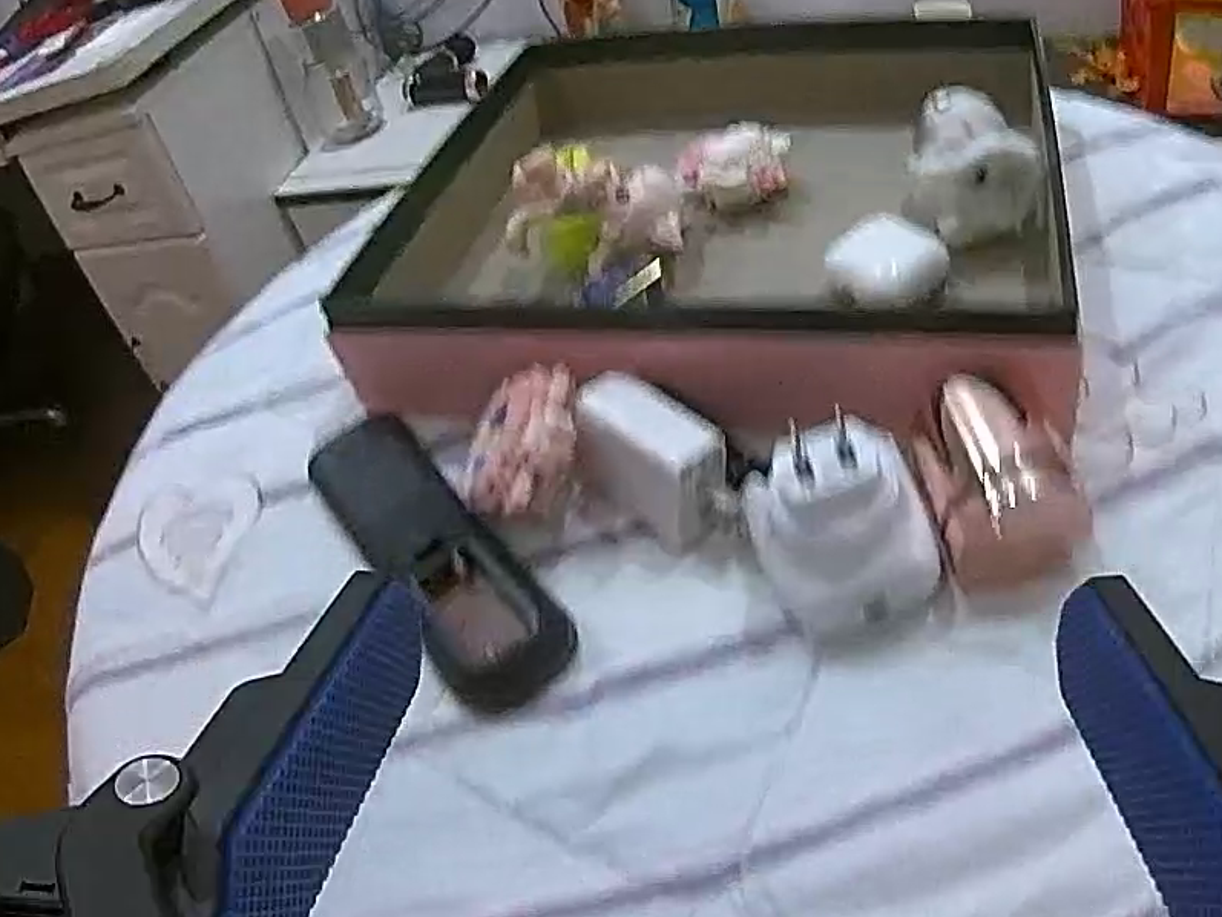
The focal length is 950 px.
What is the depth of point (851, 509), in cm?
25.2
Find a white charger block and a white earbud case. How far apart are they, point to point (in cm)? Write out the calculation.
White charger block: at (653, 459), depth ≈ 29.0 cm
White earbud case: at (886, 259), depth ≈ 36.2 cm
Offset across the image ≈ 10.8 cm
Depth offset = 36.2 - 29.0 = 7.2 cm
Total distance = √(offset across the image² + depth offset²) = √(10.8² + 7.2²) = 13.0 cm
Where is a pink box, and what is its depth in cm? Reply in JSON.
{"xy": [707, 367], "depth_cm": 31.5}
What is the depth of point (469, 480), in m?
0.317
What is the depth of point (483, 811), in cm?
23.7
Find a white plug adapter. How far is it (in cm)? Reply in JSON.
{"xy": [848, 535], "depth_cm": 25.1}
